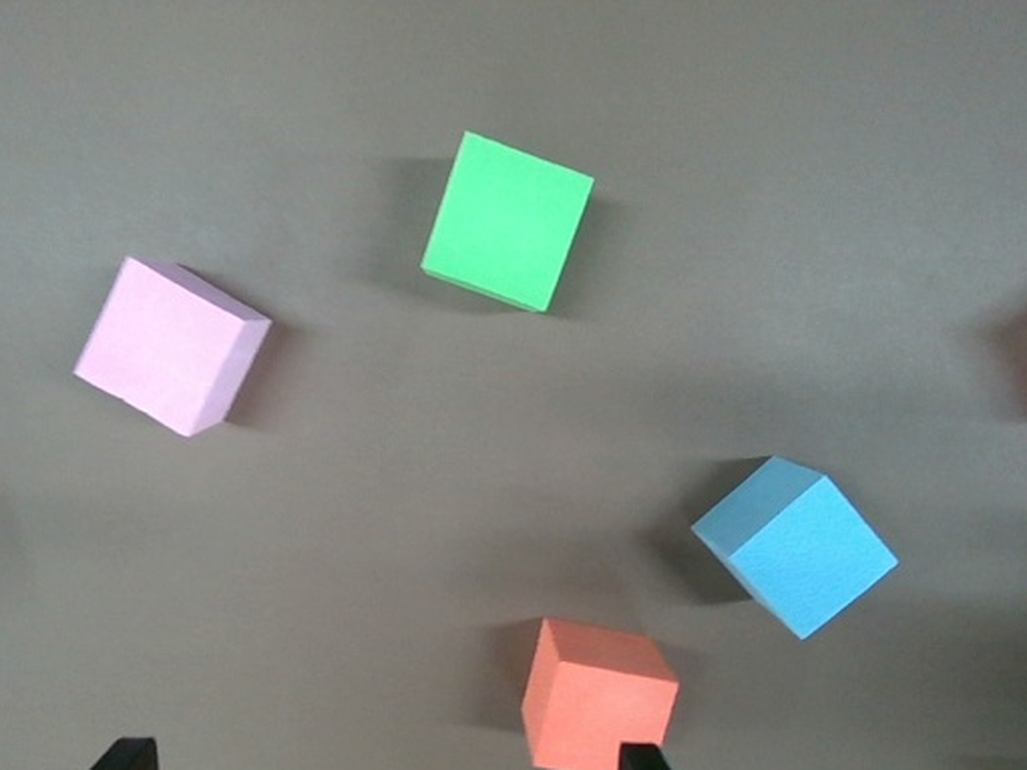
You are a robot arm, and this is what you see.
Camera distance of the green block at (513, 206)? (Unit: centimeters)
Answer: 34.5 cm
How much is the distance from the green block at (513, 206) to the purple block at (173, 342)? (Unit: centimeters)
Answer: 16.7 cm
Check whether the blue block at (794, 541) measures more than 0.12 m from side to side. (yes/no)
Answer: No
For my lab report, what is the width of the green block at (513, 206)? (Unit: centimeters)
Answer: 5.9 cm
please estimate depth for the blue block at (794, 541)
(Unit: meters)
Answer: 0.375 m
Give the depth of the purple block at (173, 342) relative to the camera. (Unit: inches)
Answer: 14.2 in
